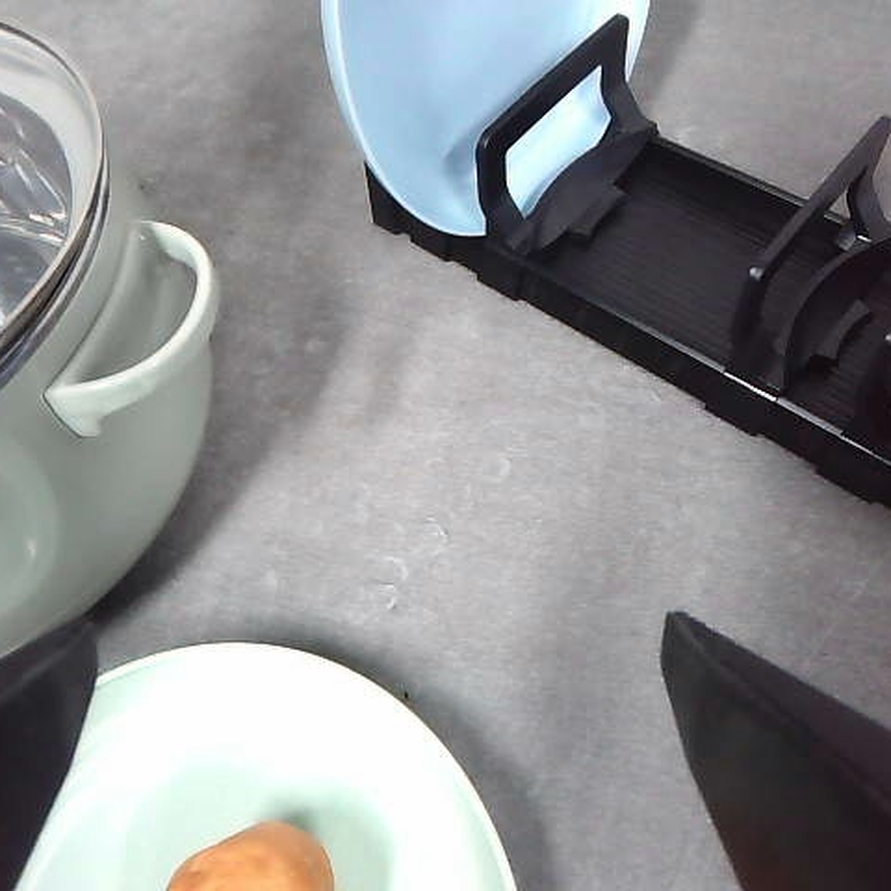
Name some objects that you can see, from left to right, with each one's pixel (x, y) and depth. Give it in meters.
1. light green plate: [182, 750], 0.303 m
2. light blue plate: [416, 82], 0.354 m

